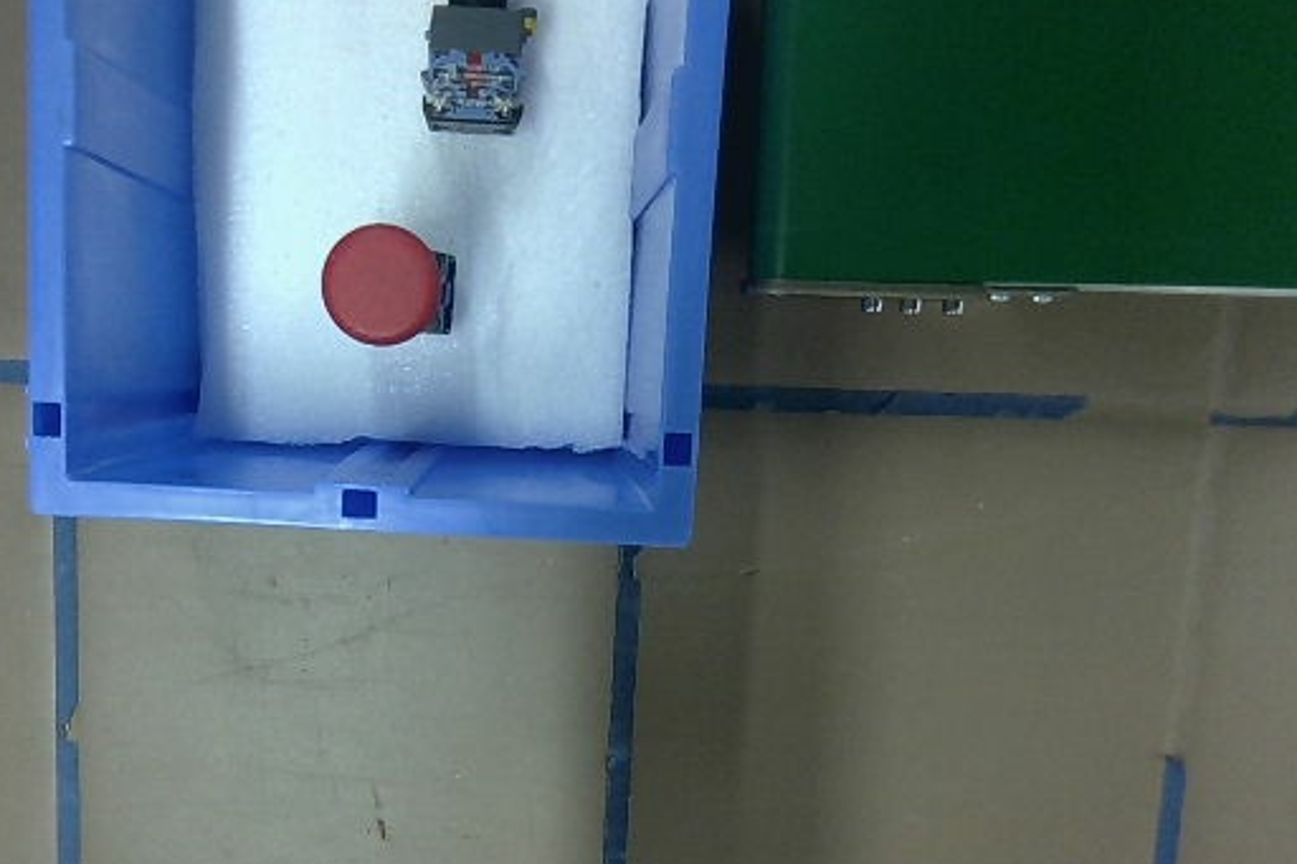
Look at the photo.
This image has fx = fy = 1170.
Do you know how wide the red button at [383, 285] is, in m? 0.040 meters
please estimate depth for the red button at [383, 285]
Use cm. 37.2 centimeters
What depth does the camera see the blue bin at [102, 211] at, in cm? 37.0 centimeters
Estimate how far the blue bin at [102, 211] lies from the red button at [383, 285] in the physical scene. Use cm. 9.1 centimeters
